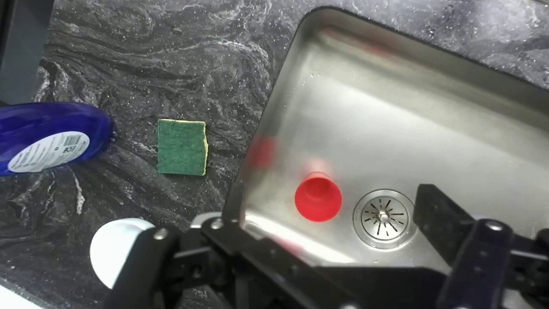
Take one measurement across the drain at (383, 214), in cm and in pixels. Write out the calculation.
True size ≈ 11.5 cm
Endpoints: (380, 189), (387, 248)
Size in the image = √((387 - 380)² + (248 - 189)²) = 59 px
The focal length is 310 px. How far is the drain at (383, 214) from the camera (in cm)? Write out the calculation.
Distance from the camera = focal length × true size / size in the image = 310 × 11.5 / 59 = 60.4 cm
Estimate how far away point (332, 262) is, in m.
0.59
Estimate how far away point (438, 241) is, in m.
0.14
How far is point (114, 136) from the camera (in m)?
0.49
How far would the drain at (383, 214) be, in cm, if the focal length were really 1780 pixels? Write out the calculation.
Distance from the camera = focal length × true size / size in the image = 1780 × 11.5 / 59 = 346.9 cm
